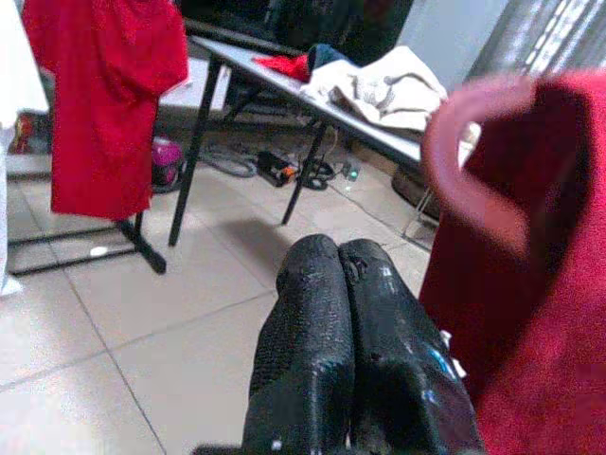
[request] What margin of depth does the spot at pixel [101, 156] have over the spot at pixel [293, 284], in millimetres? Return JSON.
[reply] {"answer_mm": 945}
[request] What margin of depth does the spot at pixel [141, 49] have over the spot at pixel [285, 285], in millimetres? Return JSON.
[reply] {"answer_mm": 833}
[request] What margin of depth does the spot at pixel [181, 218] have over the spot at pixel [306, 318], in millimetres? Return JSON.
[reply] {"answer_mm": 1215}
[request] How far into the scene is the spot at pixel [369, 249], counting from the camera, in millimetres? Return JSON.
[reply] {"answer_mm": 87}
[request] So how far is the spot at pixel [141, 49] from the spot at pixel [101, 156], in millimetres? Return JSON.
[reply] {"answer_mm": 298}
